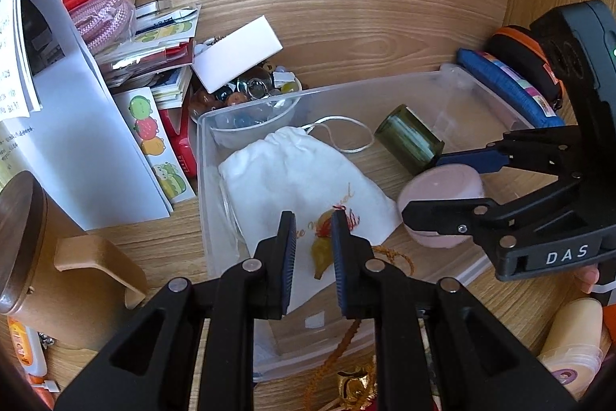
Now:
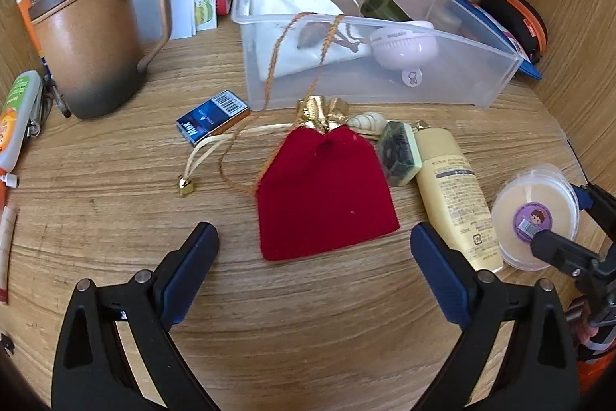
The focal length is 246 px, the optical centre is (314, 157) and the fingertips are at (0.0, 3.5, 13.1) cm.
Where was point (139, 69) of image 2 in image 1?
[129, 307]
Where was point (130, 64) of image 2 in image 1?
[118, 310]
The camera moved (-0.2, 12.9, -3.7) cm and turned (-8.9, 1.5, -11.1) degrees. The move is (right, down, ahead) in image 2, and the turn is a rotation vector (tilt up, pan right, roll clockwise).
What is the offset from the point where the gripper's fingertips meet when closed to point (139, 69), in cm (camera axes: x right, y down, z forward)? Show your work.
In image 1: (129, 307)
Lens distortion: too large to triangulate
Depth by eye ≈ 15.2 cm
Right of the camera ≈ -14.2 cm
Down from the camera ≈ -7.1 cm
From the fingertips = (right, down, depth) − fingertips = (-14.2, -7.1, 15.2) − (0.0, 3.5, 13.1) = (-14.2, -10.6, 2.1) cm
Would closing now pinch that exact spot? no
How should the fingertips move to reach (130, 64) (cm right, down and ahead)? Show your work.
In image 1: (118, 310)
Lens distortion: too large to triangulate
Depth by eye ≈ 14.0 cm
Right of the camera ≈ -14.3 cm
Down from the camera ≈ -7.2 cm
From the fingertips = (right, down, depth) − fingertips = (-14.3, -7.2, 14.0) − (0.0, 3.5, 13.1) = (-14.3, -10.7, 0.9) cm
Would closing now pinch that exact spot? no
